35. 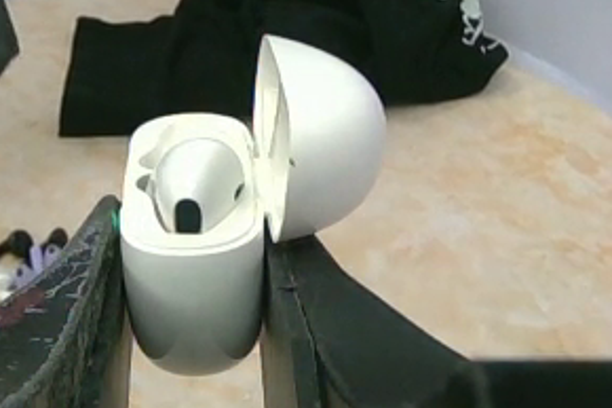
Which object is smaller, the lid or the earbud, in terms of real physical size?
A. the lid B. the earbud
B.
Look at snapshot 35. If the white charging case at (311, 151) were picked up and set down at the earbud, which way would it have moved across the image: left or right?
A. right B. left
B.
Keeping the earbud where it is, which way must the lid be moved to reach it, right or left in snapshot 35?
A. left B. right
A.
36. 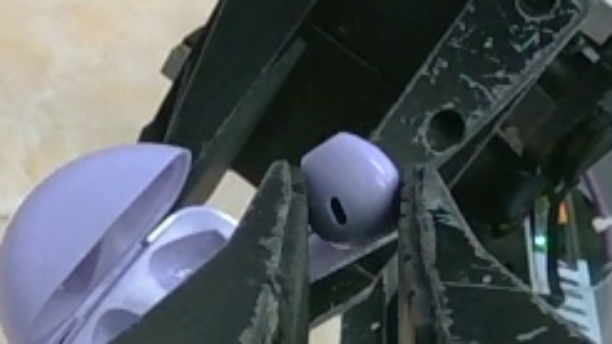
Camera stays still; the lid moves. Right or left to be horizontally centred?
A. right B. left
A.
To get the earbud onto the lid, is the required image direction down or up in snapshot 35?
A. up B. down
A.
